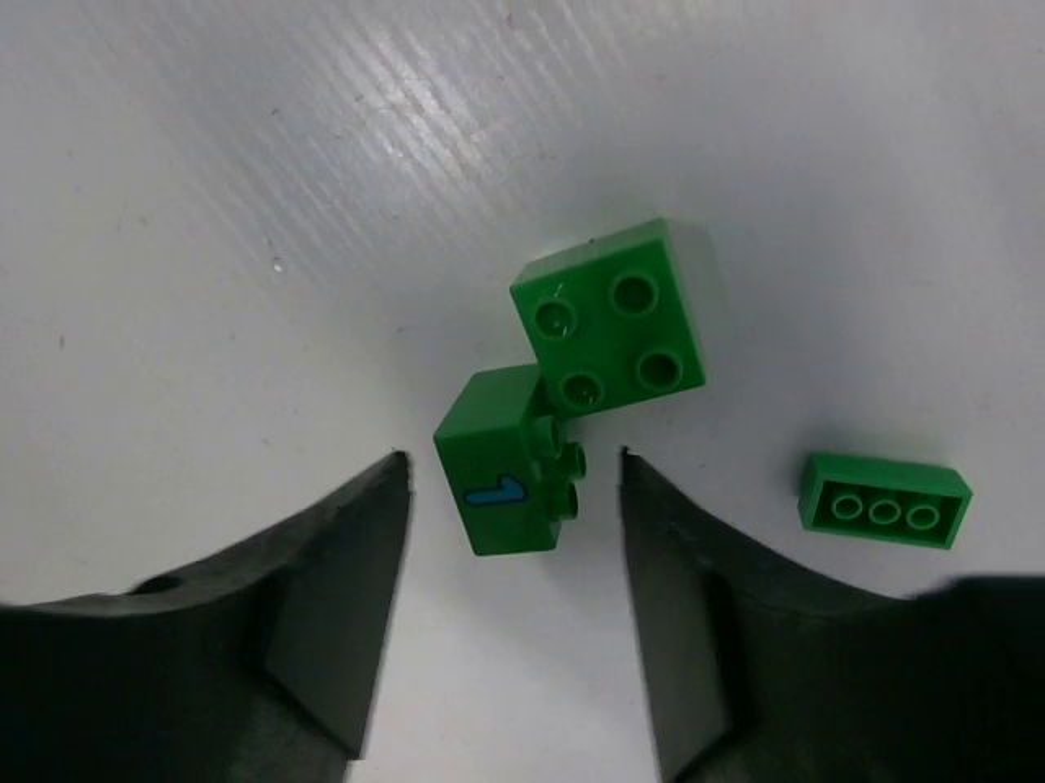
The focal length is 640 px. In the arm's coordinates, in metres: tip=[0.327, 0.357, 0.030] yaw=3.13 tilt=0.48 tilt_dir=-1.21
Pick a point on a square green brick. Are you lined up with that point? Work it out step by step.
Square green brick: pixel (619, 318)
Spot straight below the gripper: (512, 467)
Gap right in the picture ≈ 0.024 m
Gap up in the picture ≈ 0.039 m
Picture right, in the arm's axes = (cos(yaw), sin(yaw)) = (cos(3.13), sin(3.13)) = (-1.000, 0.012)
Picture up, in the arm's axes = (-sin(yaw), cos(yaw)) = (-0.012, -1.000)
Move = gap right × picture right + gap up × picture up = 0.024 × (-1.000, 0.012) + 0.039 × (-0.012, -1.000) = (-0.024, -0.039) m
New position = tip + move = (0.327, 0.357) + (-0.024, -0.039) = (0.303, 0.318) m
Distance to move = √((-0.024)² + (-0.039)²) = 0.046 m
Lined up (within 0.02 m)? 0.046 ≥ 0.02, so no
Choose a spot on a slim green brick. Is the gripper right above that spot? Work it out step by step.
Slim green brick: pixel (882, 498)
Spot straight below the gripper: (512, 467)
Gap right in the picture ≈ 0.082 m
Gap up in the picture ≈ -0.002 m
Picture right, in the arm's axes = (cos(yaw), sin(yaw)) = (cos(3.13), sin(3.13)) = (-1.000, 0.012)
Picture up, in the arm's axes = (-sin(yaw), cos(yaw)) = (-0.012, -1.000)
Move = gap right × picture right + gap up × picture up = 0.082 × (-1.000, 0.012) + (-0.002) × (-0.012, -1.000) = (-0.082, 0.003) m
New position = tip + move = (0.327, 0.357) + (-0.082, 0.003) = (0.245, 0.360) m
Distance to move = √((-0.082)² + 0.003²) = 0.082 m
Lined up (within 0.02 m)? 0.082 ≥ 0.02, so no
